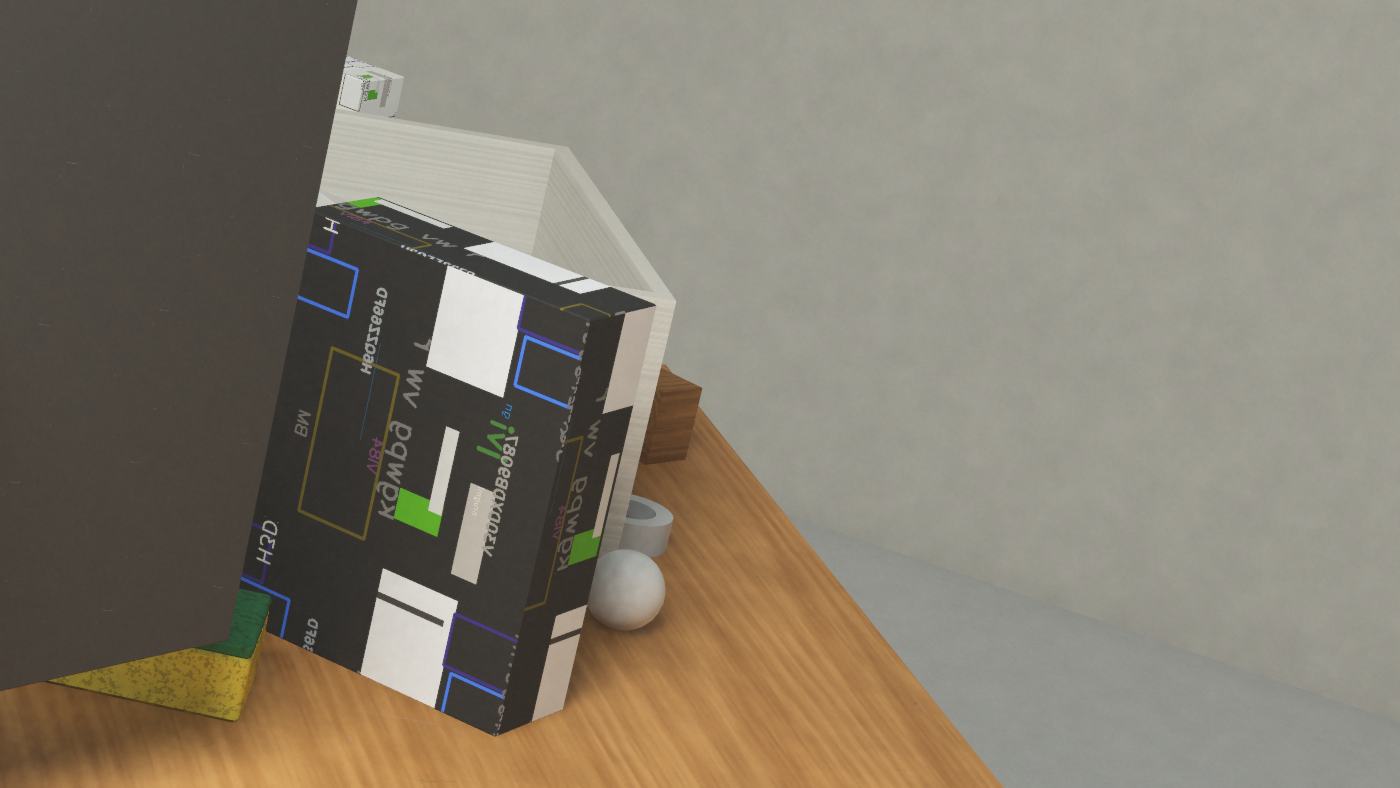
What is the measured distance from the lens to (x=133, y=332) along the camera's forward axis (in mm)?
1461

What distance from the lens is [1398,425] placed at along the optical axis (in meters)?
4.631

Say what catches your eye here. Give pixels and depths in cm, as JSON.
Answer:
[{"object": "box", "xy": [443, 461], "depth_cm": 172.4}]

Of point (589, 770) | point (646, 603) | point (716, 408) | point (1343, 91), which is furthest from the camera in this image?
point (716, 408)

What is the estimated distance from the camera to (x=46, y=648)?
1488 mm

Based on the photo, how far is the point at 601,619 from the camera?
189.5cm

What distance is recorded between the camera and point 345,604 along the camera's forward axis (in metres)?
1.766

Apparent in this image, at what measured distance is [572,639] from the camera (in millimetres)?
1766

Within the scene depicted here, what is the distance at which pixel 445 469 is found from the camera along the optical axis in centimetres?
172.4

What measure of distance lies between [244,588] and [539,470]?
191mm

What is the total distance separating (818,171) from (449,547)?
313.9cm

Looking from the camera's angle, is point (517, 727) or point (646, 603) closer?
point (517, 727)

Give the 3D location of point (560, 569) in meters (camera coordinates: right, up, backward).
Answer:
(-0.067, -0.084, -1.730)

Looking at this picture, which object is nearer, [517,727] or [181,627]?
[181,627]

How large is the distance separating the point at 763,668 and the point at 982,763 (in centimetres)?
13.3

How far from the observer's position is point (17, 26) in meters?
1.350

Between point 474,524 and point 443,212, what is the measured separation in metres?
0.477

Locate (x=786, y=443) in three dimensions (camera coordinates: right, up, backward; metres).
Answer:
(0.118, -0.068, -4.929)
